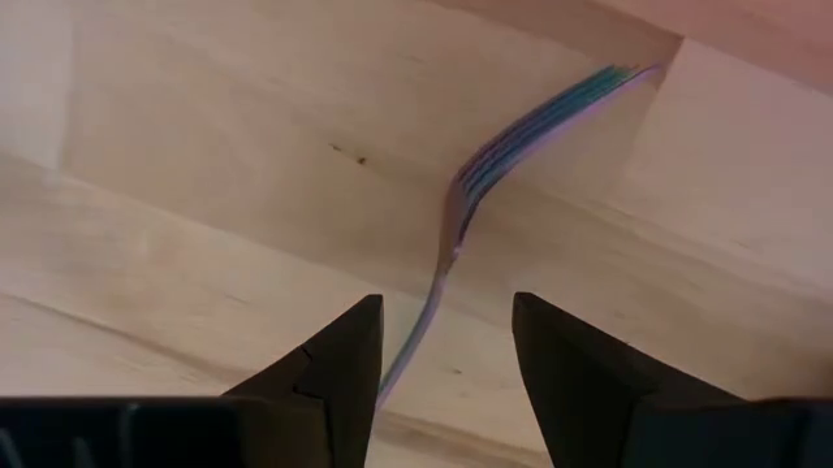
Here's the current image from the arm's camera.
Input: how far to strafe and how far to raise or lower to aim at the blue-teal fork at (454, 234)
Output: The gripper is lined up with the blue-teal fork at (454, 234) once it moves 0.0 in to the right and 0.5 in up.
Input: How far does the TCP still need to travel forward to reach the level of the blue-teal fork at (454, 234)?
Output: Along the tool axis, the blue-teal fork at (454, 234) sits beyond the tool tip by 0.7 in.
